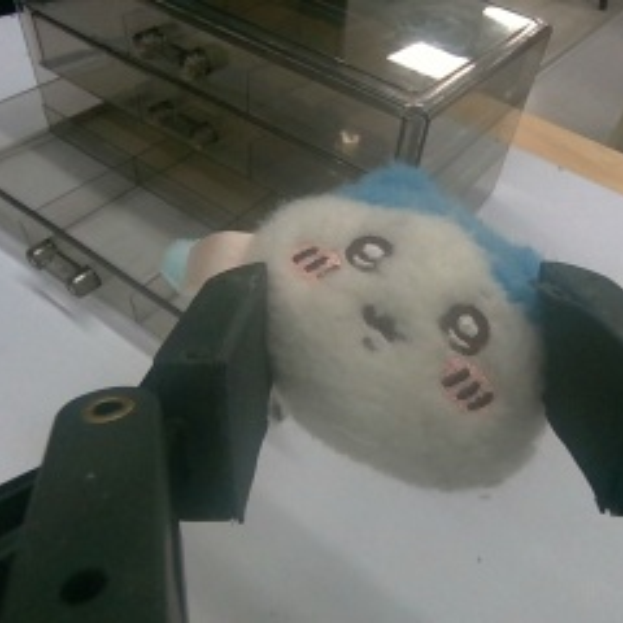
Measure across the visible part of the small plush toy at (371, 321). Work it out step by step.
True size ≈ 4.6 cm
Edges: (300, 422), (454, 206)
Size in the image = √((454 − 300)² + (422 − 206)²) = 265 px
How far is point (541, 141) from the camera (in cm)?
45.0
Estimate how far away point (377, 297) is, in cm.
9.0
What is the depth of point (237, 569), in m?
0.18
